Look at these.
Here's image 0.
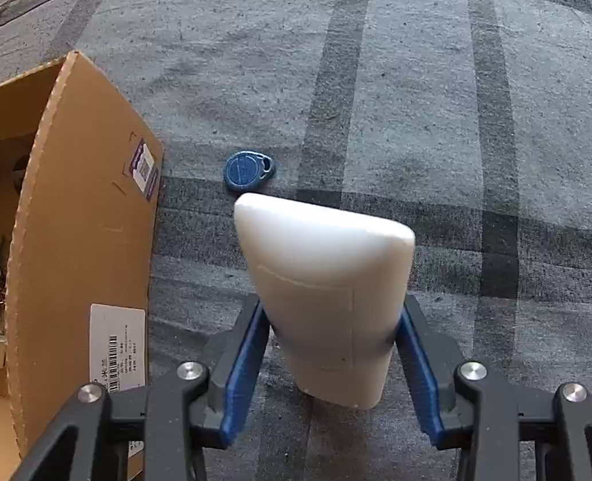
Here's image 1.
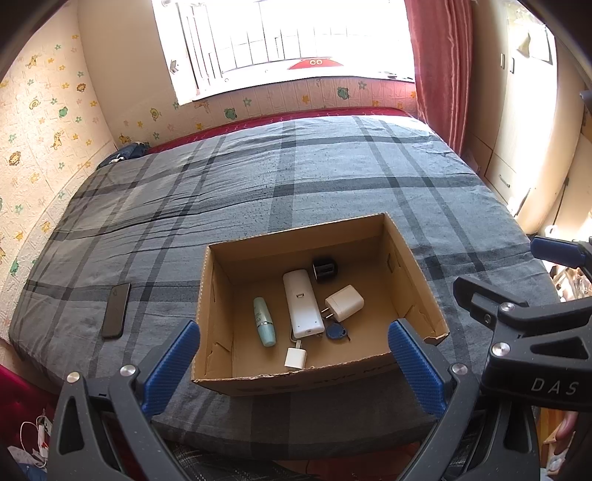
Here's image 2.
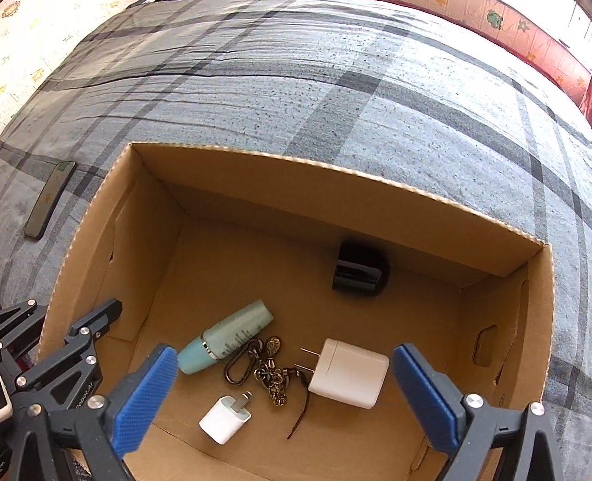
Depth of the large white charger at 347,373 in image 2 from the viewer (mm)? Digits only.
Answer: 163
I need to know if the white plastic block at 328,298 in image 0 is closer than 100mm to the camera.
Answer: yep
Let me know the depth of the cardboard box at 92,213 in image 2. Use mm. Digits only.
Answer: 141
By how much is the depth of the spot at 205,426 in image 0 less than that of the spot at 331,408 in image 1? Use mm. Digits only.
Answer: 204
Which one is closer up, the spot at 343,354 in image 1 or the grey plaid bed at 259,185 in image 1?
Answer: spot at 343,354 in image 1
